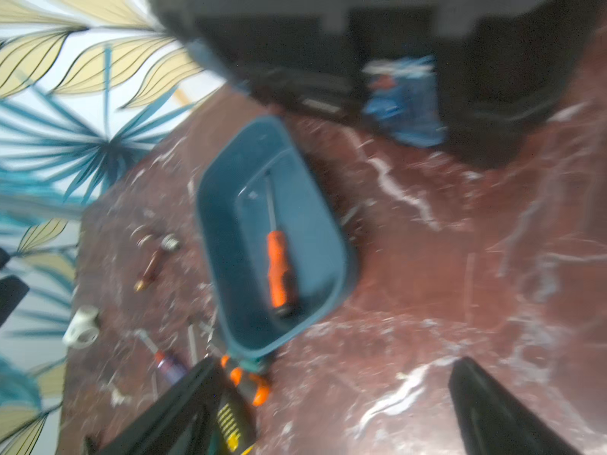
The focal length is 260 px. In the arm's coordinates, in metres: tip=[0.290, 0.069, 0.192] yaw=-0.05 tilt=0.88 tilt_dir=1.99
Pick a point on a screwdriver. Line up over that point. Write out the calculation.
Screwdriver: pixel (278, 272)
Spot straight below the gripper: (424, 332)
Error right in the picture ≈ -0.165 m
Error up in the picture ≈ 0.058 m
Picture right, in the arm's axes = (cos(yaw), sin(yaw)) = (cos(-0.05), sin(-0.05)) = (0.999, -0.050)
Picture up, in the arm's axes = (-sin(yaw), cos(yaw)) = (0.050, 0.999)
Move = error right * picture right + error up * picture up = -0.165 * (0.999, -0.050) + 0.058 * (0.050, 0.999) = (-0.162, 0.066) m
New position = tip + move = (0.290, 0.069) + (-0.162, 0.066) = (0.128, 0.135) m
Distance to move = sqrt((-0.162)^2 + 0.066^2) = 0.175 m
Lined up already (within 0.02 m)? 0.175 >= 0.02, so no
